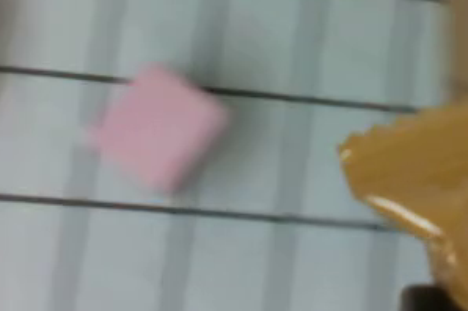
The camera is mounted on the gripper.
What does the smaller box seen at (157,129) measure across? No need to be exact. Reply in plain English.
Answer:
It's about 3 centimeters across.
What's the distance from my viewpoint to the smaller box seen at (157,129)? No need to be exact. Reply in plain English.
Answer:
Around 32 centimeters.
